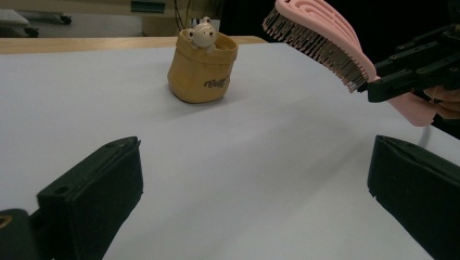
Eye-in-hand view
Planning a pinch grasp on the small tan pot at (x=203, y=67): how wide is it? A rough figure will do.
74 mm
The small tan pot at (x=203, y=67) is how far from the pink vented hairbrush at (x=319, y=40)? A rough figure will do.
135 mm
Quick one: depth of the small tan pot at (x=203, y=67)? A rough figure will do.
281 mm
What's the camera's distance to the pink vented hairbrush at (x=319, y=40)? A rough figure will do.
199 mm
